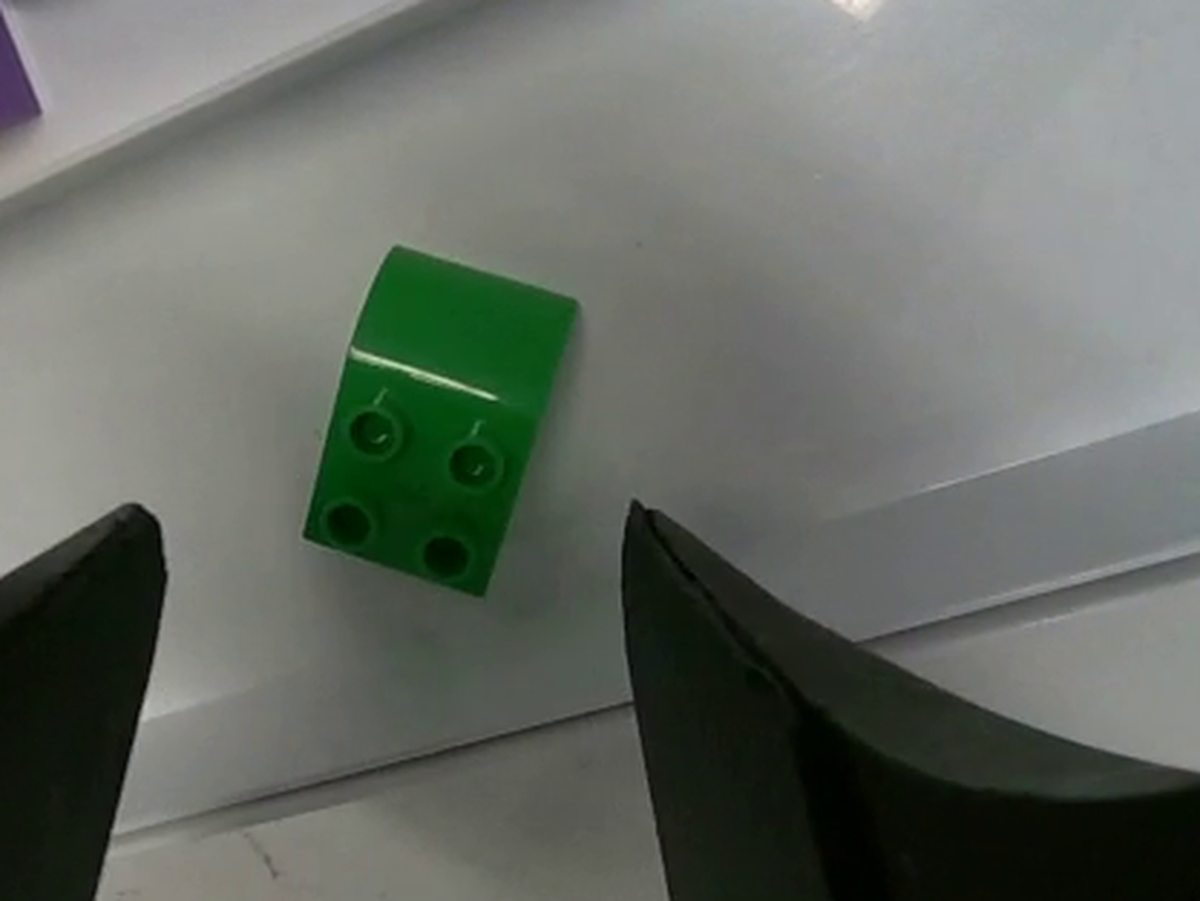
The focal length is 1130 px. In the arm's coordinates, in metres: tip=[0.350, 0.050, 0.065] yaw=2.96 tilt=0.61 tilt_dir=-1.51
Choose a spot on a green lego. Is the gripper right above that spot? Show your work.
Green lego: pixel (458, 346)
Spot straight below the gripper: (429, 456)
Error right in the image: about 0.003 m
Error up in the image: about 0.017 m
Image right, in the arm's axes = (cos(yaw), sin(yaw)) = (cos(2.96), sin(2.96)) = (-0.984, 0.181)
Image up, in the arm's axes = (-sin(yaw), cos(yaw)) = (-0.181, -0.984)
Move = error right * image right + error up * image up = 0.003 * (-0.984, 0.181) + 0.017 * (-0.181, -0.984) = (-0.006, -0.016) m
Goal = tip + move = (0.350, 0.050) + (-0.006, -0.016) = (0.344, 0.034) m
Length of the move = sqrt((-0.006)^2 + (-0.016)^2) = 0.017 m
Lined up (within 0.02 m)? 0.017 < 0.02, so yes
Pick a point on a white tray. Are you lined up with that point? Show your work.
White tray: pixel (919, 151)
Spot straight below the gripper: (429, 456)
Error right in the image: about 0.071 m
Error up in the image: about 0.047 m
Image right, in the arm's axes = (cos(yaw), sin(yaw)) = (cos(2.96), sin(2.96)) = (-0.984, 0.181)
Image up, in the arm's axes = (-sin(yaw), cos(yaw)) = (-0.181, -0.984)
Move = error right * image right + error up * image up = 0.071 * (-0.984, 0.181) + 0.047 * (-0.181, -0.984) = (-0.078, -0.033) m
Goal = tip + move = (0.350, 0.050) + (-0.078, -0.033) = (0.272, 0.017) m
Length of the move = sqrt((-0.078)^2 + (-0.033)^2) = 0.085 m
Lined up (within 0.02 m)? 0.085 >= 0.02, so no
